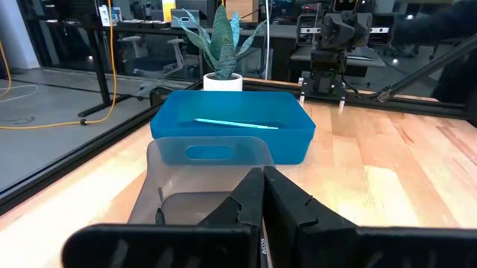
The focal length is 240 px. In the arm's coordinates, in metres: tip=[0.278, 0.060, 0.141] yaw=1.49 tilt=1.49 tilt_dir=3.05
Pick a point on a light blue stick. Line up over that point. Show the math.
Light blue stick: pixel (209, 121)
Spot straight below the gripper: below the image
Offset right in the image ≈ -0.072 m
Offset up in the image ≈ 0.397 m
Image right, in the arm's axes = (cos(yaw), sin(yaw)) = (cos(1.49), sin(1.49)) = (0.081, 0.997)
Image up, in the arm's axes = (-sin(yaw), cos(yaw)) = (-0.997, 0.081)
Move = offset right × image right + offset up × image up = -0.072 × (0.081, 0.997) + 0.397 × (-0.997, 0.081) = (-0.402, -0.040) m
Goal = tip + move = (0.278, 0.060) + (-0.402, -0.040) = (-0.124, 0.020) m
Length of the move = √((-0.402)² + (-0.040)²) = 0.404 m
Lined up before moving (within 0.02 m)? 0.404 ≥ 0.02, so no
